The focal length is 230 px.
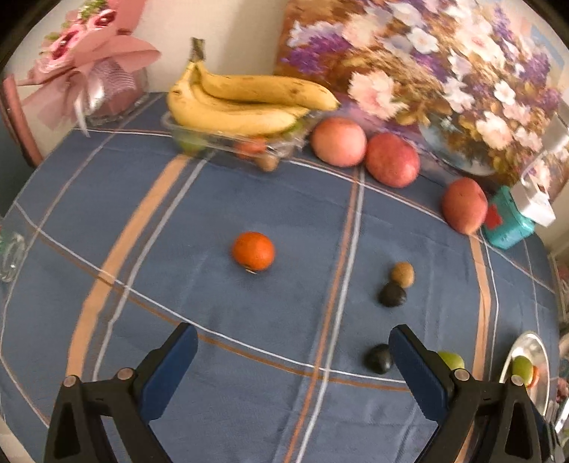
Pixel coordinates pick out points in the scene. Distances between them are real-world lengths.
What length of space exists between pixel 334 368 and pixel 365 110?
1.084 ft

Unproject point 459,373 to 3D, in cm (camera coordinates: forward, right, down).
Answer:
(5.4, 6.4, 5.0)

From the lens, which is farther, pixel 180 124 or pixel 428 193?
pixel 428 193

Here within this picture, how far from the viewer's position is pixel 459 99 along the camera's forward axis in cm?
22.1

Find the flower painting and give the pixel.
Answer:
(436, 67)

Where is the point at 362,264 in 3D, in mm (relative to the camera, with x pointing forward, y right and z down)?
(225, 80, 33)

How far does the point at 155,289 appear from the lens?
18.6cm

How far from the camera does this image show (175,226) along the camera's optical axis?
0.736ft

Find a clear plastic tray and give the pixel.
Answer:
(227,136)

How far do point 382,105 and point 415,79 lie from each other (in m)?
0.07

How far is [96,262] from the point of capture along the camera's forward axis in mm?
189

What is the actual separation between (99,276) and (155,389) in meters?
0.20

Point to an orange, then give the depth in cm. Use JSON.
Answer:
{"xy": [253, 251], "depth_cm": 18.9}

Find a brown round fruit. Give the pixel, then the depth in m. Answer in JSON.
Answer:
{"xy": [403, 273], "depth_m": 0.205}

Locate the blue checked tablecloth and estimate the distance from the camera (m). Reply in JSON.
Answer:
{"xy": [250, 202], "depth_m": 0.250}

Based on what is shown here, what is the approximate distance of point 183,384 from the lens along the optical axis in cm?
14.6

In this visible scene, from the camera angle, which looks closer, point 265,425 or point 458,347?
point 265,425

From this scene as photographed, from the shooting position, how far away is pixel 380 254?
23.4cm

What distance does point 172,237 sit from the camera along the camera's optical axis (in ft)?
0.71

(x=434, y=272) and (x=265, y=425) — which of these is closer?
(x=265, y=425)

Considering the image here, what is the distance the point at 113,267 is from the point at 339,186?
0.911ft

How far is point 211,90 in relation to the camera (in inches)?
9.75
